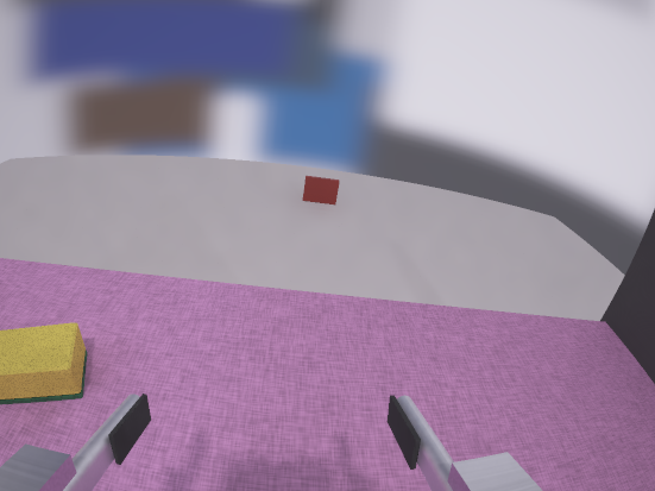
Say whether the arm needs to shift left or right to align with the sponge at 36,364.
left
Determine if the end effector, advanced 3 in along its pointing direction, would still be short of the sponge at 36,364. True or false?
true
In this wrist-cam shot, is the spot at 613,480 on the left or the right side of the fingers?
right
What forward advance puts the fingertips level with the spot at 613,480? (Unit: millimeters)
about 58 mm
